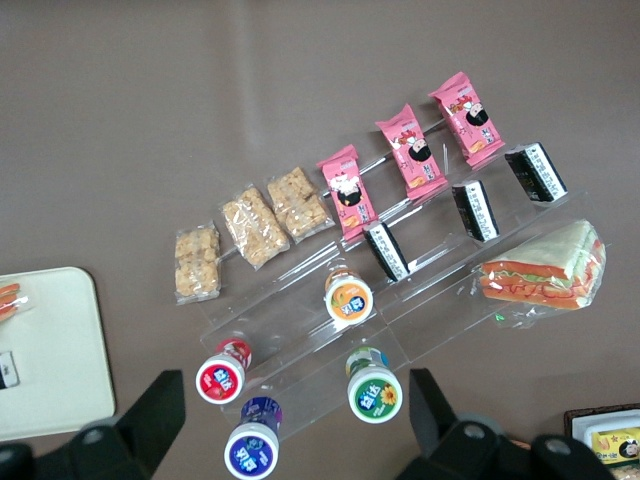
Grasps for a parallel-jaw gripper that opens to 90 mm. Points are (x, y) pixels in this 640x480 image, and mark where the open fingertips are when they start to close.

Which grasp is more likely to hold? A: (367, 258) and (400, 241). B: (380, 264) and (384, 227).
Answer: A

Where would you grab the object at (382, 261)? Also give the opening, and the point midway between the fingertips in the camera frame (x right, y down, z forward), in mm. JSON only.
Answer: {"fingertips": [[367, 260], [401, 238]], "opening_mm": 52, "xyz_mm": [77, 11, 496]}

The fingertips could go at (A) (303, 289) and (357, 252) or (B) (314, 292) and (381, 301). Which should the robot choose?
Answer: B

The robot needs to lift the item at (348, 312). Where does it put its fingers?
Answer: [[318, 304], [377, 287]]

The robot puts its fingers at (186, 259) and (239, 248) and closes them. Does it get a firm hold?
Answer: No

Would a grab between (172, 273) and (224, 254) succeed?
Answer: Yes

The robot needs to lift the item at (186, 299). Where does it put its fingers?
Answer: [[172, 267], [226, 258]]

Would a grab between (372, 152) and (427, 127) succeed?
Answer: Yes

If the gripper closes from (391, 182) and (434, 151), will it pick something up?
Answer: Yes

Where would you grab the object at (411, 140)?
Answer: [[382, 166], [431, 142]]

